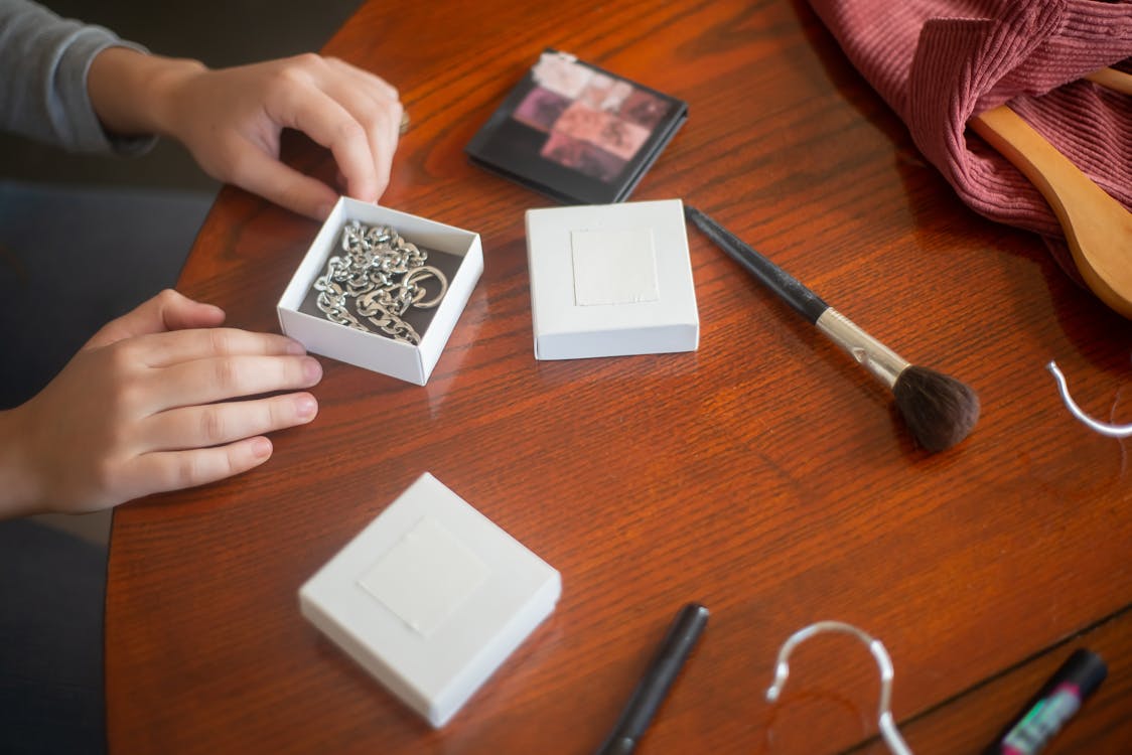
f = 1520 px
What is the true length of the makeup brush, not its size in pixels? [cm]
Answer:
Around 17.4 centimeters.
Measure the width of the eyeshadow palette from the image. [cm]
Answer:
Around 8.1 centimeters.
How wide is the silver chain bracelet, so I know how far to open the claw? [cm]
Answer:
Around 6.0 centimeters.
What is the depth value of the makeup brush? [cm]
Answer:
Around 72.5 centimeters.
